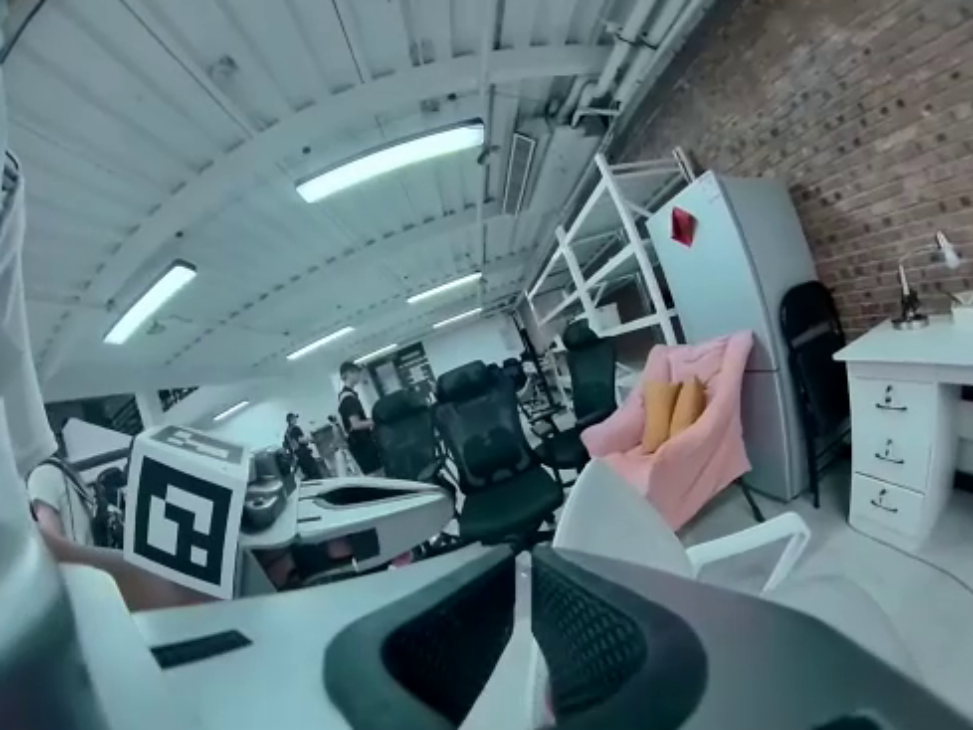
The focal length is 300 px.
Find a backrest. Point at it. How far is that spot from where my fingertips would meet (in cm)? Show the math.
Where the fingertips would meet: at (504, 542), depth ≈ 10.7 cm
Backrest: at (478, 418), depth ≈ 170.4 cm
Ahead = object depth - fingertip depth = 170.4 - 10.7 = 159.7 cm
Right of the fingertips ≈ -24.6 cm
Down from the fingertips ≈ 4.7 cm
Distance = √(ahead² + right² + down²) = √(159.7² + (-24.6)² + 4.7²) = 161.7 cm
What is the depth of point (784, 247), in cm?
97.6
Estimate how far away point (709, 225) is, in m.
1.02
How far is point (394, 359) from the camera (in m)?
4.33
